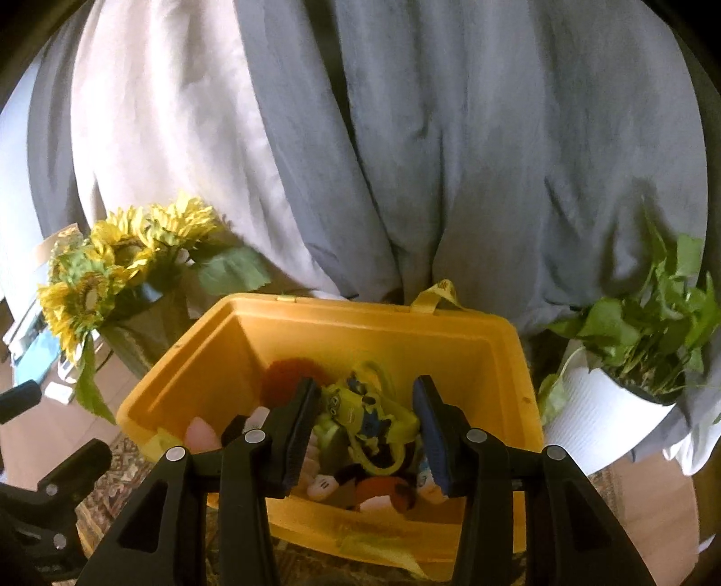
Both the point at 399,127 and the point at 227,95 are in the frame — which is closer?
the point at 399,127

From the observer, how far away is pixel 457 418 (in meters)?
0.086

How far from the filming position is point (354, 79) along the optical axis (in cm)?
19.8

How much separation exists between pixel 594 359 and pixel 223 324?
1.106 feet

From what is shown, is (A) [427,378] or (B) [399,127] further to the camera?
(B) [399,127]

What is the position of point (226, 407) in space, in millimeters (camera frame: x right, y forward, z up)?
(-150, 263, -106)

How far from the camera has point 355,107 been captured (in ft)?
0.712

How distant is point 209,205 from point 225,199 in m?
0.022

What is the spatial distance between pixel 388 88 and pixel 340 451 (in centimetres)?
33.0

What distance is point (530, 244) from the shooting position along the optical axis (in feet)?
0.769

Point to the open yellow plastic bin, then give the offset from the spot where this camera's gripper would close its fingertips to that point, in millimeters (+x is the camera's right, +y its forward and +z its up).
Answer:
[287, 352], offset (-84, 160, -9)

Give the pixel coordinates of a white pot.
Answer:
(595, 419)

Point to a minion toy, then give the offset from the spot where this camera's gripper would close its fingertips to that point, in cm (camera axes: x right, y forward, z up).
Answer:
(361, 413), offset (-0.2, -2.6, -0.4)

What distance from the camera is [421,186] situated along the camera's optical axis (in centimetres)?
25.9

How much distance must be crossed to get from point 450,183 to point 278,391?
271mm

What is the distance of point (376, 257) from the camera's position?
31.4cm

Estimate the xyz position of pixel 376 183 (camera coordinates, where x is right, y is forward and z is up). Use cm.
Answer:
(1.2, 26.2, 12.9)

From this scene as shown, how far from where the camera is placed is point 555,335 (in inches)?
12.85

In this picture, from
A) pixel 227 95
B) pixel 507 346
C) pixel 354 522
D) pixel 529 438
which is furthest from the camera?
pixel 227 95

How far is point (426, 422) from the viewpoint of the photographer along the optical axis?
3.64 inches
